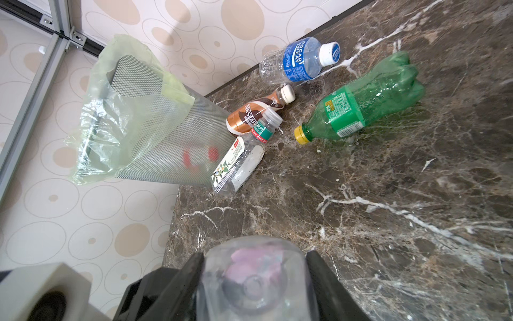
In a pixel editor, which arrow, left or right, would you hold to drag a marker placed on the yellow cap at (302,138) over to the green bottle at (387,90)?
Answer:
right
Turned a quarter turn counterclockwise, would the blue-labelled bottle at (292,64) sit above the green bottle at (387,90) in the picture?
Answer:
no
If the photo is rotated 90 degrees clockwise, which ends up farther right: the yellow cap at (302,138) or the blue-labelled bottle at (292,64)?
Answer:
the blue-labelled bottle
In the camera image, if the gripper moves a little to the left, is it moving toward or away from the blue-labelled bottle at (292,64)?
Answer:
away from
